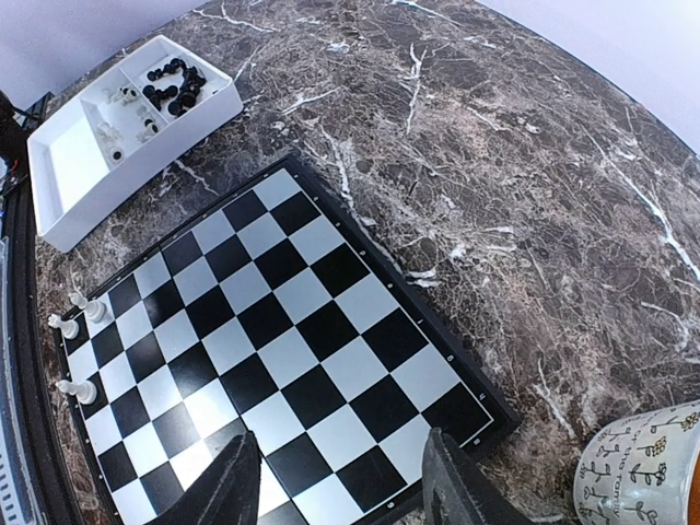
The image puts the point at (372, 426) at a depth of two hundred twelve millimetres.
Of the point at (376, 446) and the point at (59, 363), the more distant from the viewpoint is the point at (59, 363).
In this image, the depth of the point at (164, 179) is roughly three hundred sixty-one millimetres.
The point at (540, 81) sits three hundred fifty millimetres from the camera.
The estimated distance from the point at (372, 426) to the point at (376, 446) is thirteen millimetres.
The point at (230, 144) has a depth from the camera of three hundred sixty-six millimetres.
